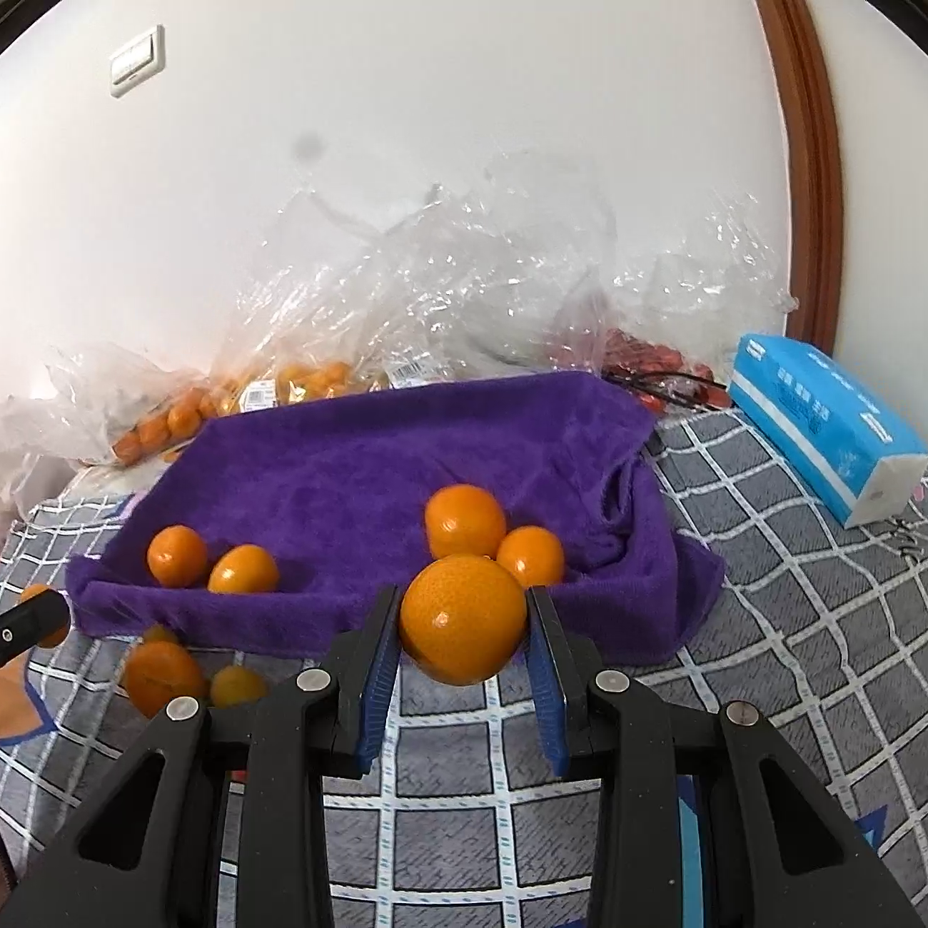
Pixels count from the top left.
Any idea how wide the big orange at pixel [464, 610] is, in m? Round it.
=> 0.03m.
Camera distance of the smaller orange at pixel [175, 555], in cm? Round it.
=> 22cm.
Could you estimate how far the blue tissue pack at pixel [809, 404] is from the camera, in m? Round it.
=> 0.21m.
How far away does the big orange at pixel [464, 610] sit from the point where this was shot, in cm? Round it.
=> 10cm.
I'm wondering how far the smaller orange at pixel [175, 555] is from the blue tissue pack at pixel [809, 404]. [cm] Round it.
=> 40cm.
